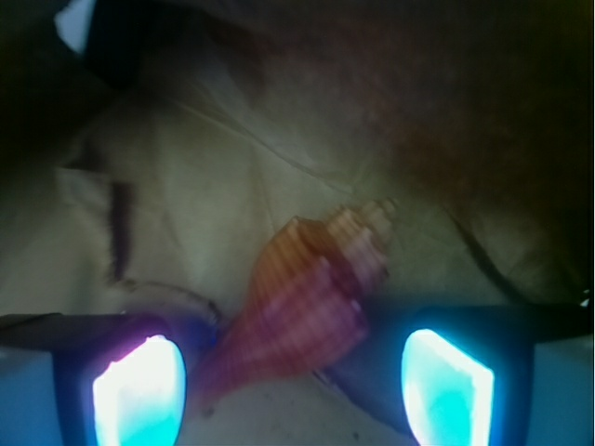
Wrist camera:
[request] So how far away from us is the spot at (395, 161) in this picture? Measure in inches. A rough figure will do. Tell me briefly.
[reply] Somewhere near 4 inches.
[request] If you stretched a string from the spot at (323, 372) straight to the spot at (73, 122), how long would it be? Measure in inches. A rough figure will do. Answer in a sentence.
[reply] I get 4 inches.
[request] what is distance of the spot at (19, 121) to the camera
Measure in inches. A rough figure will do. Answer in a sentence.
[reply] The depth is 3 inches.
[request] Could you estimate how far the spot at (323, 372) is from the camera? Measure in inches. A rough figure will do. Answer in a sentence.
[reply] The camera is 3 inches from the spot at (323, 372).
